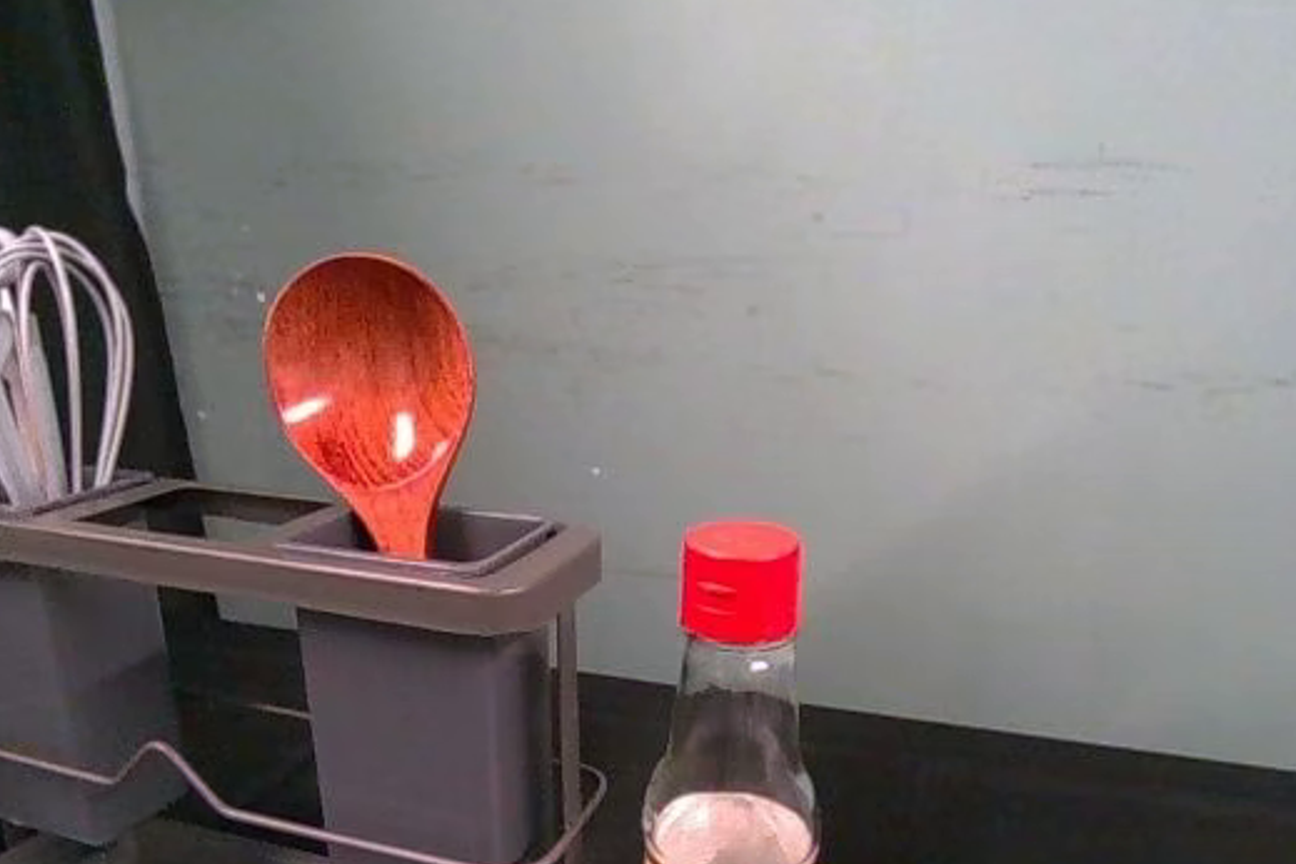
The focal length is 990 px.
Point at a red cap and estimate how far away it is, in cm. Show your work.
Pixel: (740, 563)
Edge pixels: (682, 584), (797, 584)
Size in pixels = 797 - 682 = 115 px
Physical size ≈ 2.7 cm
Distance = focal length · physical size / size in pixels = 990 · 2.7 / 115 = 23.2 cm
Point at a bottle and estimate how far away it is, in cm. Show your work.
Pixel: (727, 810)
Edge pixels: (643, 821), (817, 821)
Size in pixels = 817 - 643 = 174 px
Physical size ≈ 4.5 cm
Distance = focal length · physical size / size in pixels = 990 · 4.5 / 174 = 25.6 cm
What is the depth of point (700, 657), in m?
0.238
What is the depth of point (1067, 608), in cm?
77.1
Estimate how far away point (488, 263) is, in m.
0.823
